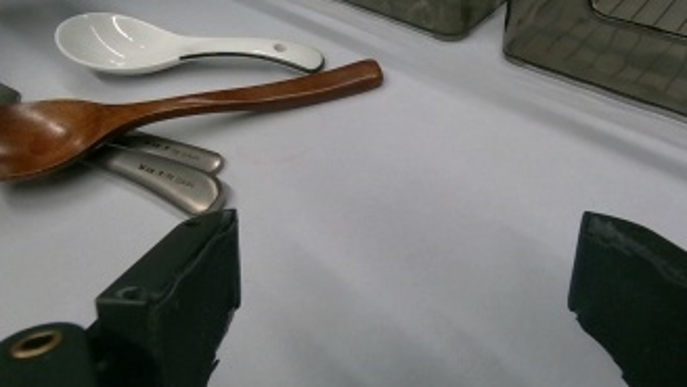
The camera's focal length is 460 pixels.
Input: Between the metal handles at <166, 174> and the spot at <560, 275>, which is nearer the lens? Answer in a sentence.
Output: Between the spot at <560, 275> and the metal handles at <166, 174>, the one more in the foreground is the spot at <560, 275>.
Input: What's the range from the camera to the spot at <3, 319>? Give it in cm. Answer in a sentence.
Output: The distance from the camera to the spot at <3, 319> is 15.4 cm.
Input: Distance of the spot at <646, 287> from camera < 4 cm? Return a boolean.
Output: false
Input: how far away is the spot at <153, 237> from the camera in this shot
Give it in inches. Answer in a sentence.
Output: The spot at <153, 237> has a depth from the camera of 6.6 in.
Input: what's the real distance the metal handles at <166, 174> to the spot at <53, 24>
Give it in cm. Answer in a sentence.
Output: The spot at <53, 24> lies at a distance from the metal handles at <166, 174> of about 18.8 cm.
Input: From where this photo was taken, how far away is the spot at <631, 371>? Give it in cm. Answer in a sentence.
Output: From the lens, the spot at <631, 371> is about 7.4 cm away.
